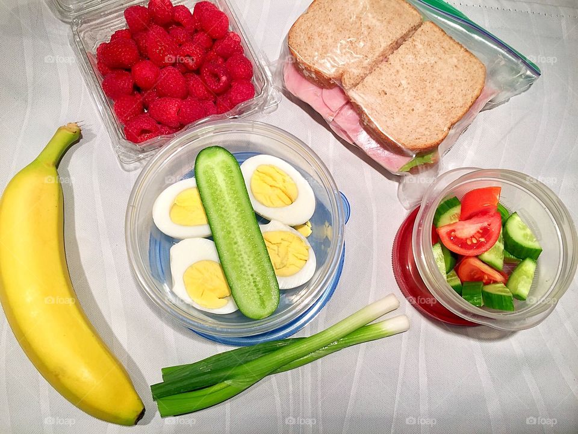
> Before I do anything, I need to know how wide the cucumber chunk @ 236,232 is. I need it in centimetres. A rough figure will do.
~3cm
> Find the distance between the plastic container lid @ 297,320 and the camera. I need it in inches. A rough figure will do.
~17in
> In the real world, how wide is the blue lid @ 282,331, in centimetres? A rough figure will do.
~12cm
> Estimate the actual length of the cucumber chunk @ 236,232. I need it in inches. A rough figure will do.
~4in
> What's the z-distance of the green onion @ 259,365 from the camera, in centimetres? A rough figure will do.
~39cm
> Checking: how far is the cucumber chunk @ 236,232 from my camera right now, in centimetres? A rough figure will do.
~38cm
